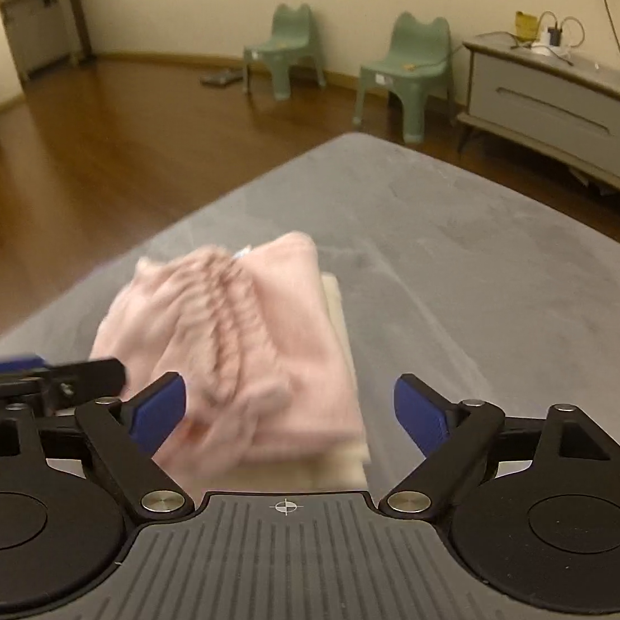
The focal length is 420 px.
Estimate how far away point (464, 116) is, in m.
1.279
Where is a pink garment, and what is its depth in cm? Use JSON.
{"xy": [246, 330], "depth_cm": 15.9}
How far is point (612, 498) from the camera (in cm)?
4.8
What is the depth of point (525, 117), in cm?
110.6
